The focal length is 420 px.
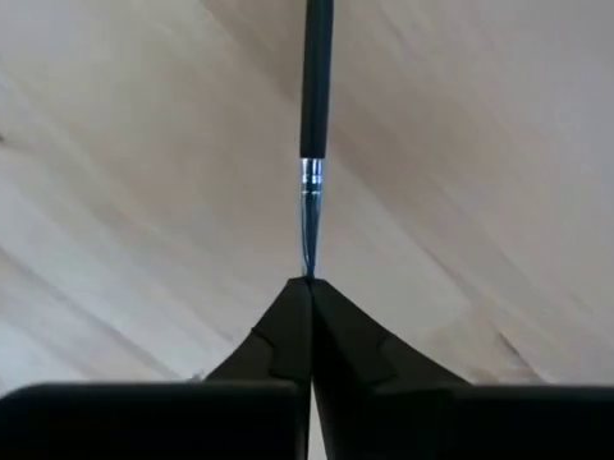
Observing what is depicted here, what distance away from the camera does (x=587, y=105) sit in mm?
119

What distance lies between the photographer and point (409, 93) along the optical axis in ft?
0.370

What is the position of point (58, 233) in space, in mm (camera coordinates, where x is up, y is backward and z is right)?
(-1, -119, -75)

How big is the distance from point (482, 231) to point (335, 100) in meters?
0.062

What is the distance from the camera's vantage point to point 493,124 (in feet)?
0.389

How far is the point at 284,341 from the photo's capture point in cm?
7.1

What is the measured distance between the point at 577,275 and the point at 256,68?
0.122 metres

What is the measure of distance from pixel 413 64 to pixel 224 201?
0.063 metres

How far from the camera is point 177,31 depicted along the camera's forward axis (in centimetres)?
10.0

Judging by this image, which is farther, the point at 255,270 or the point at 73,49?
the point at 255,270

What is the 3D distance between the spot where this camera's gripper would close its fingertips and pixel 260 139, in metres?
0.045

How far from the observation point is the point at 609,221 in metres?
0.136

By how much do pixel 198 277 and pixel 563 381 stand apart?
14.1 centimetres

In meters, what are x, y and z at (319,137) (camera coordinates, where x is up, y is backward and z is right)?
(0.025, -0.113, 0.003)

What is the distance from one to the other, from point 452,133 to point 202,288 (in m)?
0.088

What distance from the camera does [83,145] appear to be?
0.109m

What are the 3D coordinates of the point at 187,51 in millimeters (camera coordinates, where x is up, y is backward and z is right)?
(45, -102, -30)

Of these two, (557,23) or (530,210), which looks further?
(530,210)

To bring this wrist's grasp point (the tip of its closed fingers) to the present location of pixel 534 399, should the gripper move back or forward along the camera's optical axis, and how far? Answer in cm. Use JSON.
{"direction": "back", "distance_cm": 7.3}

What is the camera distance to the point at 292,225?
4.94 inches

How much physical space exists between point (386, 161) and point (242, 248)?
50 millimetres

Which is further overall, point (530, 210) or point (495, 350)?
point (495, 350)

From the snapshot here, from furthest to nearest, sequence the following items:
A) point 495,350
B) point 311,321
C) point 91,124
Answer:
point 495,350
point 91,124
point 311,321

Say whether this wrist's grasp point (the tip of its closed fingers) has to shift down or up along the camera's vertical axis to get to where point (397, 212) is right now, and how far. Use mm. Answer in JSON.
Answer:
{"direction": "up", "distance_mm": 23}

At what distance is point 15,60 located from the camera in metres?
0.099

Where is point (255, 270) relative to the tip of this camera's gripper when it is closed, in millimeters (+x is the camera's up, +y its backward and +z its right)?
(5, -21, -18)

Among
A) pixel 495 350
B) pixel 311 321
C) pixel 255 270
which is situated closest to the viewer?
pixel 311 321
